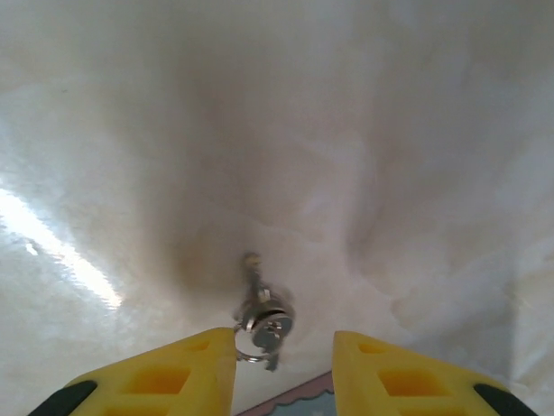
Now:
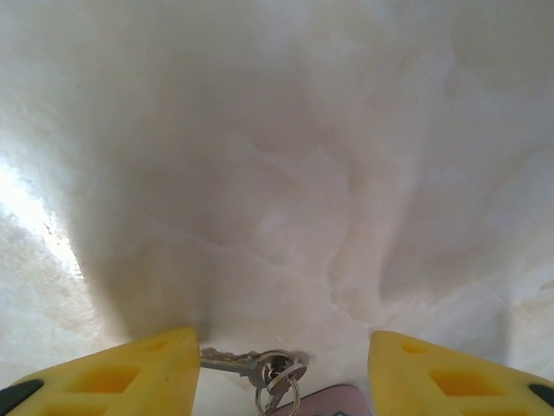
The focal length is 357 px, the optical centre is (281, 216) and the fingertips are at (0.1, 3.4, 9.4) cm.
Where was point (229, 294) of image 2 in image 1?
[273, 269]
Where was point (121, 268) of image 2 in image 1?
[184, 248]
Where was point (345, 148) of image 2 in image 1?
[375, 135]
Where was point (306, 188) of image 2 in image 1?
[341, 171]
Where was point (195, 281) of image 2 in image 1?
[245, 258]
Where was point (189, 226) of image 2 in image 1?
[242, 208]
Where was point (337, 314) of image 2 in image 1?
[365, 287]
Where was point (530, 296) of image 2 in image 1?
[535, 267]
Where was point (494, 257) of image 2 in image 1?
[504, 231]
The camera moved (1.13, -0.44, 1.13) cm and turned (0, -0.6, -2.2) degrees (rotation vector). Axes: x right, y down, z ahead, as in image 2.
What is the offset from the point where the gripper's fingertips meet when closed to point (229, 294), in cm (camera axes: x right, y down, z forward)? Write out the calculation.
Same point in image 1: (273, 269)
Lens distortion: small
Corrected for the turn = (273, 269) rotated by (0, 0.6, 2.2) degrees = (275, 269)
Disparity in x = 275 - 229 = 46 px
Pixels from centre = 275 - 281 = -6 px
Depth = (focal length × move right - pixels from centre × move ahead) / disparity = (357 × 1.13 - (-6) × 1.13) / 46 = (403.41 - (-6.78)) / 46 = 410.19 / 46 = 8.9 cm
Right of the camera = (x - centre x) × depth / focal length = (229 - 281) × 8.9 / 357 = -1.3 cm
Down from the camera = (y - centre y) × depth / focal length = (294 - 216) × 8.9 / 357 = 1.9 cm
From the fingertips = (right, down, depth) - fingertips = (-1.3, 1.9, 8.9) - (0.1, 3.4, 9.4) = (-1.4, -1.5, -0.5) cm
Would closing now pinch that exact spot? maybe
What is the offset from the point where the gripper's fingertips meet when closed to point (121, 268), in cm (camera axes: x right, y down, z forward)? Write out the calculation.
Same point in image 1: (184, 248)
Lens distortion: small
Corrected for the turn = (184, 248) rotated by (0, 0.6, 2.2) degrees = (187, 244)
Disparity in x = 187 - 121 = 66 px
Pixels from centre = 187 - 281 = -94 px
Depth = (focal length × move right - pixels from centre × move ahead) / disparity = (357 × 1.13 - (-94) × 1.13) / 66 = (403.41 - (-106.22)) / 66 = 509.63 / 66 = 7.7 cm
Right of the camera = (x - centre x) × depth / focal length = (121 - 281) × 7.7 / 357 = -3.5 cm
Down from the camera = (y - centre y) × depth / focal length = (268 - 216) × 7.7 / 357 = 1.1 cm
From the fingertips = (right, down, depth) - fingertips = (-3.5, 1.1, 7.7) - (0.1, 3.4, 9.4) = (-3.6, -2.3, -1.7) cm
Would closing now pinch that exact spot? no
